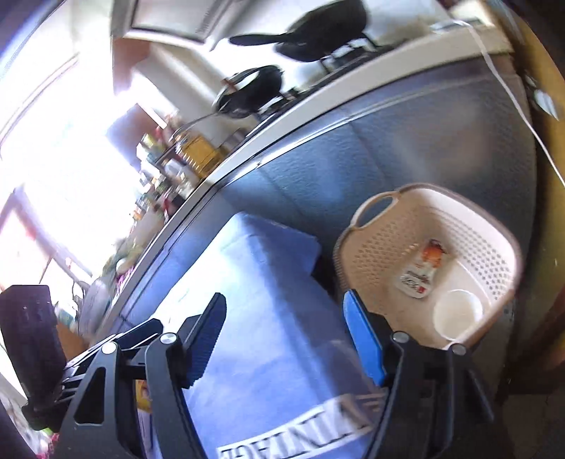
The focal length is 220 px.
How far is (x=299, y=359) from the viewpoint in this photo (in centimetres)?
14.8

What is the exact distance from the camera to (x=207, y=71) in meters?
0.956

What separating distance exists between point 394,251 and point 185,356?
1.387 feet

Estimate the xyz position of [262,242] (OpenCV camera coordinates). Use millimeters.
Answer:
(-36, 2, 353)

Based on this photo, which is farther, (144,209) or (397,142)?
(144,209)

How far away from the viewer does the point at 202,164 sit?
1113 millimetres

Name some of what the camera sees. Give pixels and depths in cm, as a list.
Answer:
- cream perforated basket (374, 254): 39.5 cm
- blue-clothed table (268, 318): 19.6 cm
- orange-and-white food pouch (420, 272): 35.5 cm
- white cup (457, 314): 25.3 cm

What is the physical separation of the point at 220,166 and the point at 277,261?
0.674 m

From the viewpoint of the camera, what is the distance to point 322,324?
0.197m

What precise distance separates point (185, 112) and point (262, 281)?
4.319ft

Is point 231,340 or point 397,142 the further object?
point 397,142

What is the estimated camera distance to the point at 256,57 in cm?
78.7

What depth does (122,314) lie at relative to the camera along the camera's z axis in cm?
70.6

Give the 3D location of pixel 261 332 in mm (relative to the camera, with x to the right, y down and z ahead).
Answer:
(-21, 86, 190)

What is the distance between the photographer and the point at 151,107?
3.696 feet

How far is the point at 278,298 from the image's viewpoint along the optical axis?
0.696 feet

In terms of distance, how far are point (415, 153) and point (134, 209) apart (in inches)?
60.03

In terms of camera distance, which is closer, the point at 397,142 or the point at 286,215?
the point at 397,142
